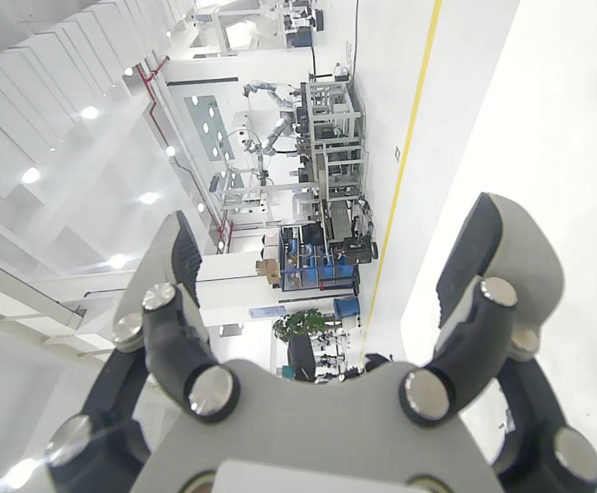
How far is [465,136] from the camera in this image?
1451 mm

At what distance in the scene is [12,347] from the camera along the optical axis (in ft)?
15.649

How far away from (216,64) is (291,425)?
23.076 ft

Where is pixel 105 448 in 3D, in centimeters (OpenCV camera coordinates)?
(-4.1, 4.2, 7.5)

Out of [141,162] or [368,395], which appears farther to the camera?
[141,162]

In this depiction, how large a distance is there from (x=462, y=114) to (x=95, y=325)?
587.7 centimetres

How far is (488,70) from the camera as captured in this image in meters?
1.152

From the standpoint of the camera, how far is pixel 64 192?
4.211m

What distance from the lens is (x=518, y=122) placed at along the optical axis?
0.257m

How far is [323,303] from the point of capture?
20.721ft

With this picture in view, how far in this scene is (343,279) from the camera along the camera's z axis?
19.698 ft

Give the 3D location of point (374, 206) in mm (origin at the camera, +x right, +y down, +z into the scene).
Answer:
(1087, -596, 3886)

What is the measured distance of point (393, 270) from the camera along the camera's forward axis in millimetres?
3402

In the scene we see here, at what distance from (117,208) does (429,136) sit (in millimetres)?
5508

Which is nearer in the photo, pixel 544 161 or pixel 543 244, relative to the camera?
pixel 543 244

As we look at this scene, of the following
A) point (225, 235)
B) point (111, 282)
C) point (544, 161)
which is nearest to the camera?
point (544, 161)

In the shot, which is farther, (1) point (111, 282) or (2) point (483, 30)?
(1) point (111, 282)

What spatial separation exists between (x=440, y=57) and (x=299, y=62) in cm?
485.5

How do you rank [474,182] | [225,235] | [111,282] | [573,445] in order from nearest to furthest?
[573,445] → [474,182] → [111,282] → [225,235]

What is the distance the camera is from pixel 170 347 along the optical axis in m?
0.079

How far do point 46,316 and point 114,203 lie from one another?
1892mm

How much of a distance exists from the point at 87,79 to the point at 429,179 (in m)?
4.529

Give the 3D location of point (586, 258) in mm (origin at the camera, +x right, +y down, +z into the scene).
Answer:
(240, 9, 220)
